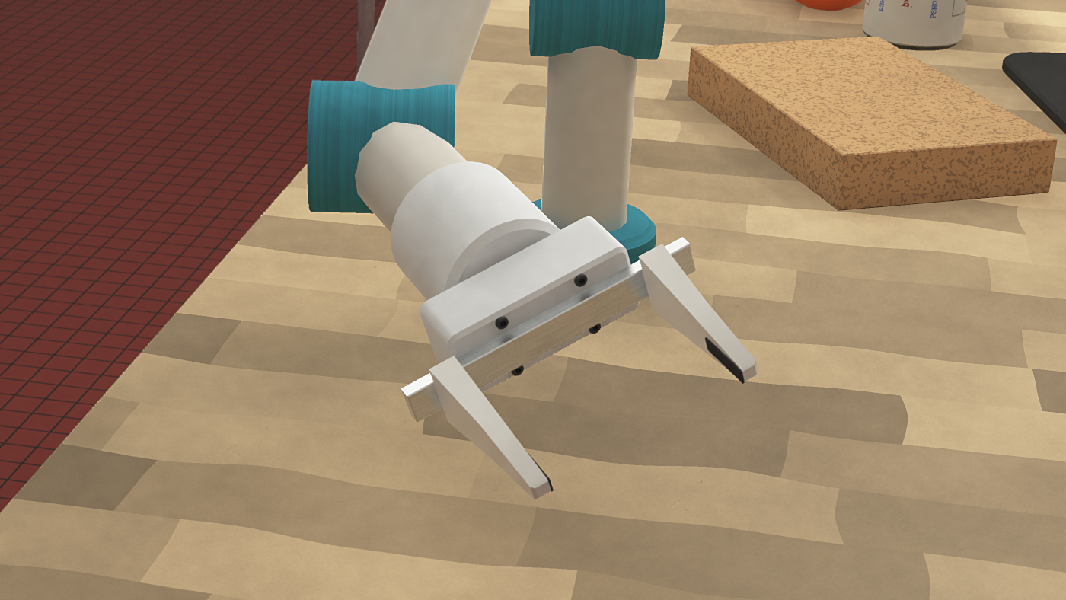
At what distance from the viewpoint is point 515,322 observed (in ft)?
2.331

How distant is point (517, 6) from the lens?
1.483 m

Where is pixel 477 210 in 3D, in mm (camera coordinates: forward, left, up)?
(735, 21, 34)

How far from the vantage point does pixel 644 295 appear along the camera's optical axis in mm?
726

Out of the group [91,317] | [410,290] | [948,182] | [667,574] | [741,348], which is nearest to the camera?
[741,348]

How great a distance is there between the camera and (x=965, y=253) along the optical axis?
104.7 cm

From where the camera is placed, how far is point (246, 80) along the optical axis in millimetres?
3478

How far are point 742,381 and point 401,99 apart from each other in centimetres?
22.2

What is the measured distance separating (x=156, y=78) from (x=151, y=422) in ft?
8.954

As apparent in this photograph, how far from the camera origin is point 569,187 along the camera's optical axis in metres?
0.947

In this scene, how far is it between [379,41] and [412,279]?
0.130 metres

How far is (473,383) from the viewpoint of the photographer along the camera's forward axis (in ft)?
2.251

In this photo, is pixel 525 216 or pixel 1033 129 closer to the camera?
pixel 525 216

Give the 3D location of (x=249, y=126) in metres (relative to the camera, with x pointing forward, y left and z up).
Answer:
(3.244, 0.478, 0.293)

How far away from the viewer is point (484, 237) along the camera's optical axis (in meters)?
0.723

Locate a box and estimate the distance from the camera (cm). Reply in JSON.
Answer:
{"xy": [869, 122], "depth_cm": 114.1}

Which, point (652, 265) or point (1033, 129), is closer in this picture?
point (652, 265)

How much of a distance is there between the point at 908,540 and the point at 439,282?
8.35 inches
